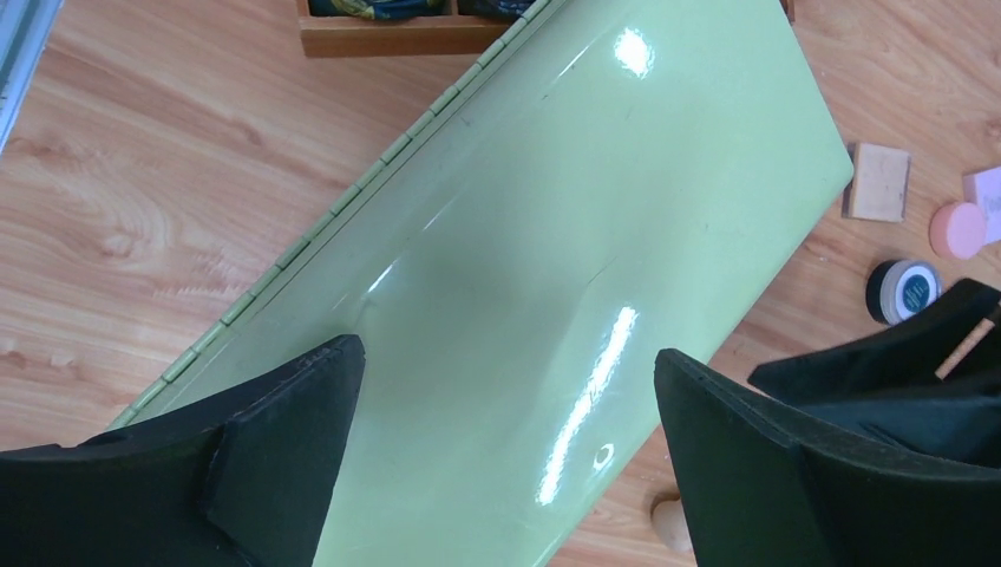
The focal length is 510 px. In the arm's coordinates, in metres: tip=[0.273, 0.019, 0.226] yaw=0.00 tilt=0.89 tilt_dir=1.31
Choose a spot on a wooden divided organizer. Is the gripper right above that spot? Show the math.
Wooden divided organizer: pixel (339, 36)
Going straight down, the gripper lands at: (486, 342)
Offset right in the image ≈ -0.052 m
Offset up in the image ≈ 0.161 m
Image right, in the arm's axes = (cos(yaw), sin(yaw)) = (cos(0.00), sin(0.00)) = (1.000, 0.000)
Image up, in the arm's axes = (-sin(yaw), cos(yaw)) = (0.000, 1.000)
Move = offset right × image right + offset up × image up = -0.052 × (1.000, 0.000) + 0.161 × (0.000, 1.000) = (-0.052, 0.161) m
Target = tip + move = (0.273, 0.019) + (-0.052, 0.161) = (0.221, 0.180) m
Length of the move = √((-0.052)² + 0.161²) = 0.169 m
Lined up (within 0.02 m)? 0.169 ≥ 0.02, so no
